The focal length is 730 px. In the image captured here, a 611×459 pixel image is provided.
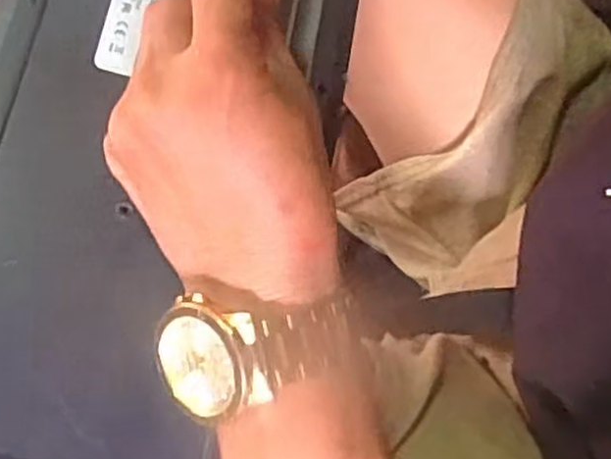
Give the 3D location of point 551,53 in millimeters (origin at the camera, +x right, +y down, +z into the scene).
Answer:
(134, -101, 435)

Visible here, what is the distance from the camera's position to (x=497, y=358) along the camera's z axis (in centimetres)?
44.7

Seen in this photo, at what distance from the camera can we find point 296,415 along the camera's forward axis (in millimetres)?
261

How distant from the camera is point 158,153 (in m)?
0.247

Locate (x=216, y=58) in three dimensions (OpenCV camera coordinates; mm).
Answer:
(-29, -56, 233)

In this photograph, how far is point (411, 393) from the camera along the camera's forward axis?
1.198ft

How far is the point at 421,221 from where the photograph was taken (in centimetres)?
53.9

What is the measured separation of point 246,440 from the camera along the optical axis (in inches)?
10.67

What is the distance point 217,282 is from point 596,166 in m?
0.182

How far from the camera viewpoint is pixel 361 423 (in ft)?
0.885

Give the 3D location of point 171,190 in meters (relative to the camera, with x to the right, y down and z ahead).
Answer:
(-0.048, -0.014, 0.255)

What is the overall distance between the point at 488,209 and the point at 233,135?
0.299 meters

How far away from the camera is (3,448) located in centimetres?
28.0

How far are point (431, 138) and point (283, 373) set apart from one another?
27.0 centimetres

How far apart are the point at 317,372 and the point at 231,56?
0.109 m

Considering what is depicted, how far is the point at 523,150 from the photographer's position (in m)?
0.469
